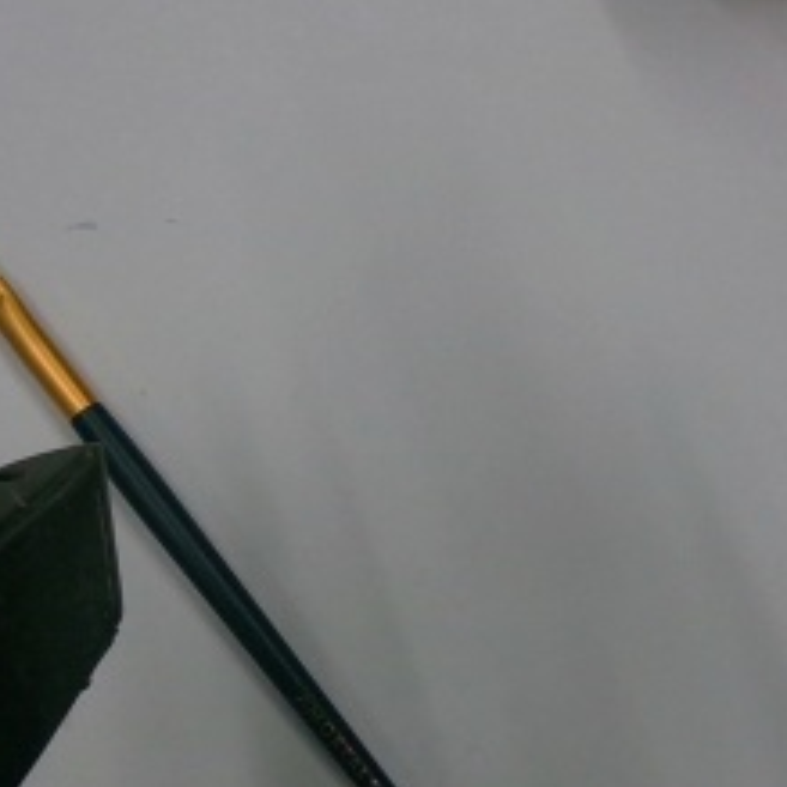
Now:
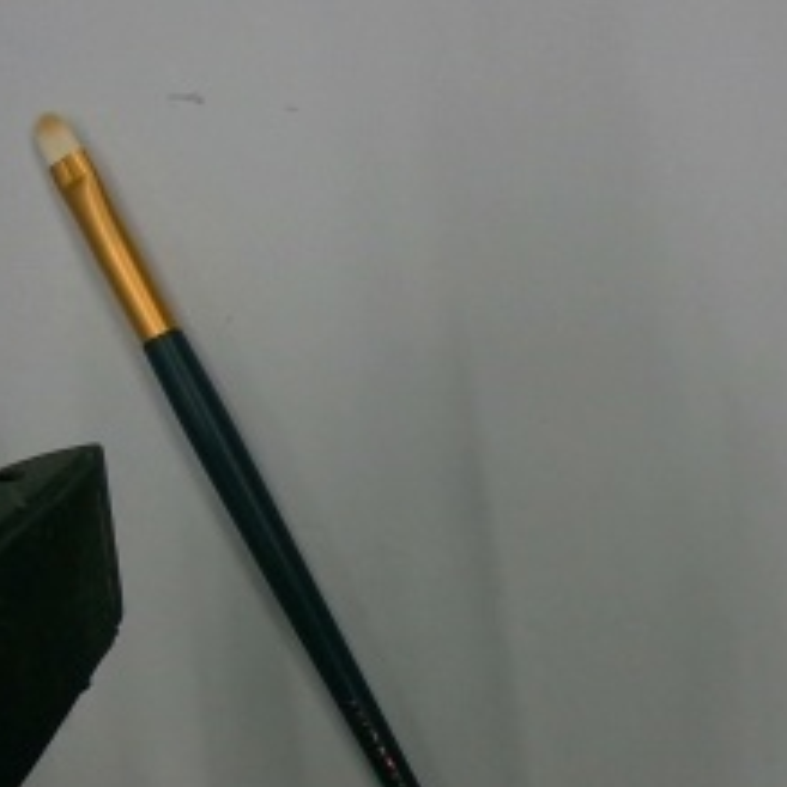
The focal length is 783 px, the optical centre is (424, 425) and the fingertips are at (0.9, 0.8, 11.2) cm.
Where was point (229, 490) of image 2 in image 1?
[162, 528]
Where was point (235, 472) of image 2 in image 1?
[166, 514]
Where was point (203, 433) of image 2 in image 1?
[132, 484]
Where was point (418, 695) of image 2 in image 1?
[366, 687]
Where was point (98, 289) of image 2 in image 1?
[25, 382]
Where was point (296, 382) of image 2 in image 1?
[210, 435]
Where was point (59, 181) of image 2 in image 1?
out of view
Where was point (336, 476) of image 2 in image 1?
[264, 508]
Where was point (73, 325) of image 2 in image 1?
[6, 415]
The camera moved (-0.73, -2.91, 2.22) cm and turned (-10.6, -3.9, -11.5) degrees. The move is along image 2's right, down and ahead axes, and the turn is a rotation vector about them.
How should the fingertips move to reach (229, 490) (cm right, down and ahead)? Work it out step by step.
In image 1: (162, 528)
Lens distortion: small
With the camera's turn undone = (162, 528) rotated by (10.6, 3.9, 11.5) degrees = (220, 335)
Disparity in y = 335 - 490 = -155 px
Pixels from centre = 335 - 425 = -90 px
Depth = (focal length · move down - pixels from centre · move ahead) / disparity = (783 · (-2.91) - (-90) · 2.22) / (-155) = (-2278.53 - (-199.8)) / (-155) = -2078.73 / (-155) = 13.4 cm
Right of the camera = (x - centre x) · depth / focal length = (229 - 424) · 13.4 / 783 = -3.3 cm
Down from the camera = (y - centre y) · depth / focal length = (490 - 425) · 13.4 / 783 = 1.1 cm
From the fingertips = (right, down, depth) - fingertips = (-3.3, 1.1, 13.4) - (0.9, 0.8, 11.2) = (-4.2, 0.3, 2.2) cm
Between the fingers? no
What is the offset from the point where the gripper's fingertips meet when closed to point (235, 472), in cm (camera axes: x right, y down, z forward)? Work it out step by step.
In image 1: (166, 514)
Lens distortion: small
With the camera's turn undone = (166, 514) rotated by (10.6, 3.9, 11.5) degrees = (225, 322)
Disparity in y = 322 - 472 = -150 px
Pixels from centre = 322 - 425 = -103 px
Depth = (focal length · move down - pixels from centre · move ahead) / disparity = (783 · (-2.91) - (-103) · 2.22) / (-150) = (-2278.53 - (-228.66)) / (-150) = -2049.87 / (-150) = 13.7 cm
Right of the camera = (x - centre x) · depth / focal length = (235 - 424) · 13.7 / 783 = -3.3 cm
Down from the camera = (y - centre y) · depth / focal length = (472 - 425) · 13.7 / 783 = 0.8 cm
From the fingertips = (right, down, depth) - fingertips = (-3.3, 0.8, 13.7) - (0.9, 0.8, 11.2) = (-4.2, 0.0, 2.5) cm
Between the fingers? no
